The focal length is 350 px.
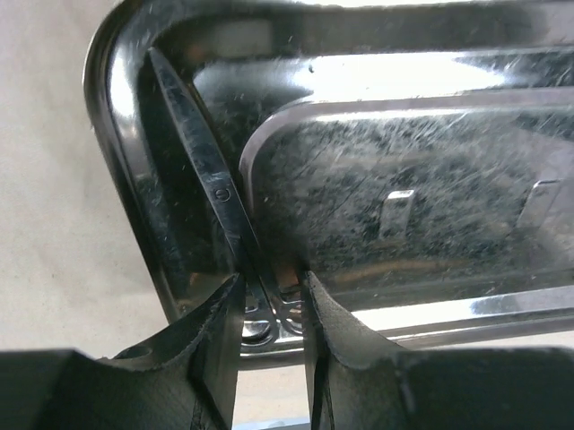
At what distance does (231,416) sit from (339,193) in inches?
3.14

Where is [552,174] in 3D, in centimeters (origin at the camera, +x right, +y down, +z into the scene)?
(9.8, -1.7, 13.0)

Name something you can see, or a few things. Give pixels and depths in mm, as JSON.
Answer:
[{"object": "tray", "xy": [121, 179], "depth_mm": 109}]

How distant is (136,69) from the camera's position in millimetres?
90

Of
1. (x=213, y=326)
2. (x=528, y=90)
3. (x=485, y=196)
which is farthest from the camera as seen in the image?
(x=485, y=196)

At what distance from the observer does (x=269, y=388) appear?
0.687 ft

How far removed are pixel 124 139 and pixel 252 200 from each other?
4.4 cm

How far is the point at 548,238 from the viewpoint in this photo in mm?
152

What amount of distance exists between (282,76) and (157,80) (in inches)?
1.32

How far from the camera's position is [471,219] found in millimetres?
140

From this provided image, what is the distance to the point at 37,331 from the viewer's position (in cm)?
15.2

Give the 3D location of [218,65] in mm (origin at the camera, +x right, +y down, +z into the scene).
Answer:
(-20, -41, 93)

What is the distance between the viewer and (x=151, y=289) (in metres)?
0.14

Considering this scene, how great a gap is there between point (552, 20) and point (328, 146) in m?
0.07

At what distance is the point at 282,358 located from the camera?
17.8cm

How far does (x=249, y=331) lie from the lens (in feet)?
0.54

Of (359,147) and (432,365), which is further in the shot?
(359,147)

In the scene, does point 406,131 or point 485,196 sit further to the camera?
point 485,196
